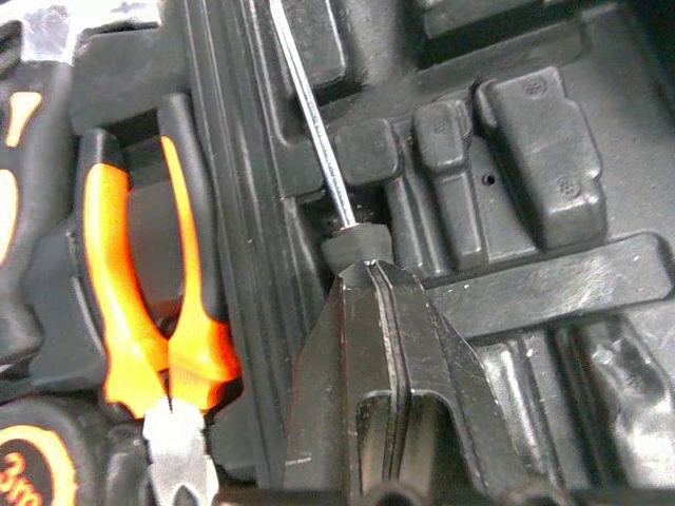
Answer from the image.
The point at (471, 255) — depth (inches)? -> 3.9 in
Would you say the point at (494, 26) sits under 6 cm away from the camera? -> No
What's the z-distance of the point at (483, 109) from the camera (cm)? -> 10.4 cm
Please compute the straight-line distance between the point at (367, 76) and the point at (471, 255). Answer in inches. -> 2.3 in
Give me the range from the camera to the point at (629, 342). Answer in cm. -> 9.1 cm
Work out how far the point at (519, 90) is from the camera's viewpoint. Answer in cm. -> 10.1 cm
